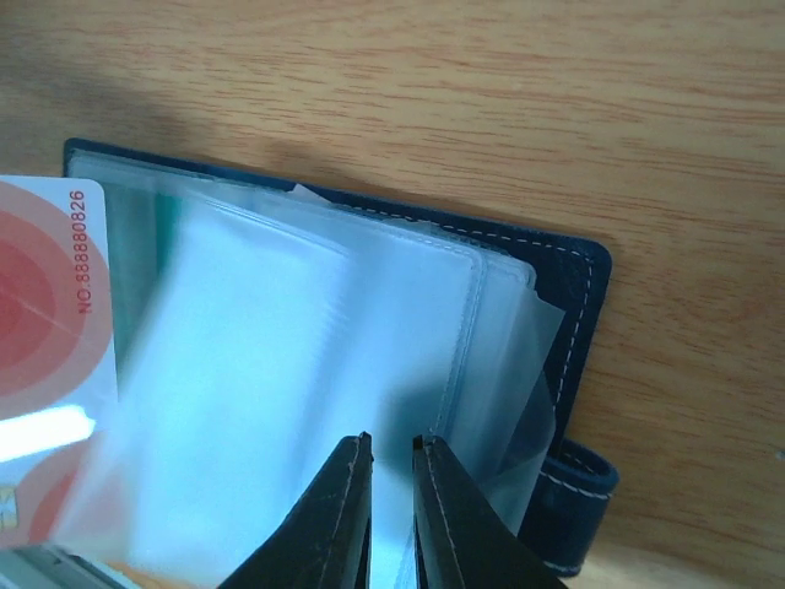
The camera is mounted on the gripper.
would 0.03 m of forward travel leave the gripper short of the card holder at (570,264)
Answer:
no
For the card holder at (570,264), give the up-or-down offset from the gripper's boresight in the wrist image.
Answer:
0.036 m up
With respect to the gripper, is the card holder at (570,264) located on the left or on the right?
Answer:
right
